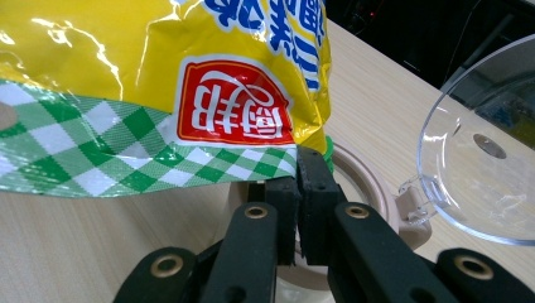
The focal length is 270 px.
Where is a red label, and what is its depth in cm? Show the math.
Pixel: (232, 112)
Endpoints: (234, 143), (240, 61)
Size in the image = sqrt((240 - 234)**2 + (143 - 61)**2) = 82 px
Actual size ~ 2.6 cm
Depth = focal length * actual size / size in the image = 270 * 2.6 / 82 = 8.6 cm
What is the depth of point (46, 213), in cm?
17.4
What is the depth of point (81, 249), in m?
0.17
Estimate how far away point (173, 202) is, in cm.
20.3
